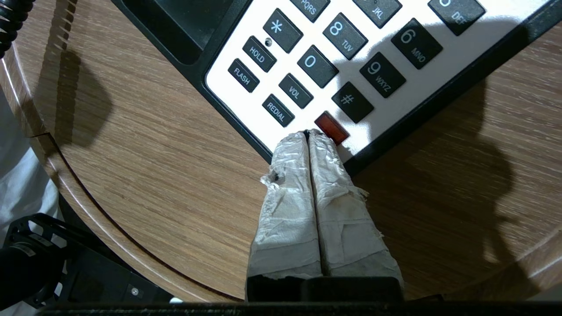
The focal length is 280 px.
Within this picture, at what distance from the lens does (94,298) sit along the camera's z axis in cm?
44.2

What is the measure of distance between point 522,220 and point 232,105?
14.7 centimetres

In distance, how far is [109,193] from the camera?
0.215m

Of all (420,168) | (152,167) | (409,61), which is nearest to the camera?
(409,61)

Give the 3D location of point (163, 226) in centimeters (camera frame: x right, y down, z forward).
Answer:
(-8.7, 5.2, 20.8)

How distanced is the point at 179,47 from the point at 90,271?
1.550 ft

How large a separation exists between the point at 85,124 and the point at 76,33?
0.200 feet

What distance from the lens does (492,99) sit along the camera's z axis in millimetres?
122

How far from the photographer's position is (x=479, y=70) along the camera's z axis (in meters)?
0.091

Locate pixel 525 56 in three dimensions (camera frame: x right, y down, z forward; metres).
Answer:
(0.103, -0.042, 0.116)

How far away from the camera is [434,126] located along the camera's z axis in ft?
0.436

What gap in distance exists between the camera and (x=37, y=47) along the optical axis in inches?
7.56

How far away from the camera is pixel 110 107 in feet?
0.617

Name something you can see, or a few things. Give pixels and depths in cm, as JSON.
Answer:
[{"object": "smooth white faceplate", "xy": [395, 105], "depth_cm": 10.4}]

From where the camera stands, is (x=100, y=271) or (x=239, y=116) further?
(x=100, y=271)

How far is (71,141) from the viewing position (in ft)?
0.690
